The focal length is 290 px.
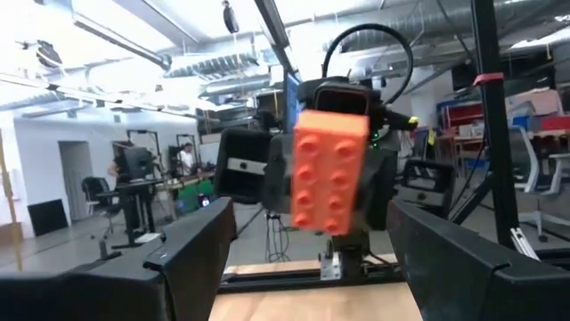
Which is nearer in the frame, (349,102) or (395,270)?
(349,102)

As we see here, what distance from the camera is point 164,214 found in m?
4.33

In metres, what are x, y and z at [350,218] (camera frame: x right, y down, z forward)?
(0.034, 0.030, 0.155)

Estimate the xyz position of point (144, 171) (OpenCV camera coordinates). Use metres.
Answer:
(-1.957, 0.115, 3.947)

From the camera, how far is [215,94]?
17.774 feet

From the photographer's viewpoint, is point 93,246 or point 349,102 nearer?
point 349,102

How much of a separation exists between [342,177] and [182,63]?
15.964ft

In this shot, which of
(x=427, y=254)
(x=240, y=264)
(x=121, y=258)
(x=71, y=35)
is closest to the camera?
(x=121, y=258)

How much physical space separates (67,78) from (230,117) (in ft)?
8.28

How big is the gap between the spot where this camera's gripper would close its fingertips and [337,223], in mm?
51

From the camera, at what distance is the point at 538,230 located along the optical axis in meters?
2.68

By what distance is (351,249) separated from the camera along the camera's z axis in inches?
28.50

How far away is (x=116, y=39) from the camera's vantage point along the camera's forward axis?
11.552 feet

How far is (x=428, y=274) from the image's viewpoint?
3.28 inches

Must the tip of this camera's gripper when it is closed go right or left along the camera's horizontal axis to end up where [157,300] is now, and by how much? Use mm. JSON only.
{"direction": "left", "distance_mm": 34}

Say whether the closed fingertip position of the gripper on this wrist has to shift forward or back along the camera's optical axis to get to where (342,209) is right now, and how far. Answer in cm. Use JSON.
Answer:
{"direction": "forward", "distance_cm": 4.1}

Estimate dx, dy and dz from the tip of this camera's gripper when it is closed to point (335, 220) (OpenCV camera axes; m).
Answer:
(0.016, 0.012, 0.046)

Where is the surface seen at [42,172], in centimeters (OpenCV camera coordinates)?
(-406.2, 15.4, 473.4)

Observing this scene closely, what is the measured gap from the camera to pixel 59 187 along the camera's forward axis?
490.0 centimetres

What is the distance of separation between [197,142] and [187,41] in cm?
178.1

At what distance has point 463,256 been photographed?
0.228ft

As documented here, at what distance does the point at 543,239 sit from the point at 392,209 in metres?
3.37

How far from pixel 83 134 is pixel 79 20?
8.683 ft

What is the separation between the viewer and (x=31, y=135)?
4.71 m

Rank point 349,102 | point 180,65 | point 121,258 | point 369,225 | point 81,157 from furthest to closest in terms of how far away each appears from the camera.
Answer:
1. point 81,157
2. point 180,65
3. point 349,102
4. point 369,225
5. point 121,258

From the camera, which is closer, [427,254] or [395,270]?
[427,254]

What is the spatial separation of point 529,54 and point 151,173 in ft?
20.72
